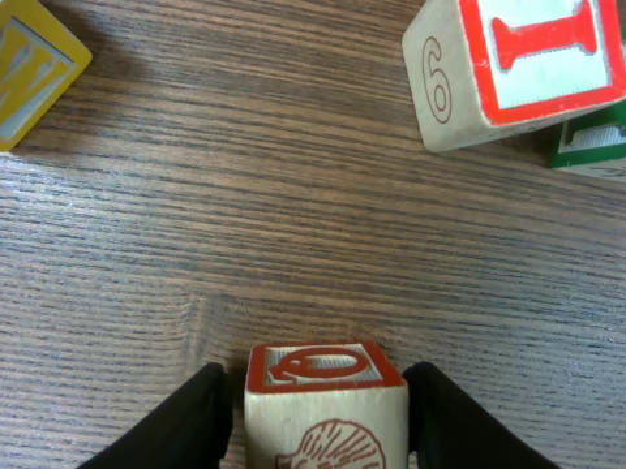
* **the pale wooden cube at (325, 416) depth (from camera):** 3.0 inches.
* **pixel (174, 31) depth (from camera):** 3.9 inches.
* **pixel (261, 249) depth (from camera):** 4.0 inches.
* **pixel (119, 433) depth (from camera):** 4.0 inches.
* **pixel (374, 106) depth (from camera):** 4.1 inches.
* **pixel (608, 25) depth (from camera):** 3.0 inches.
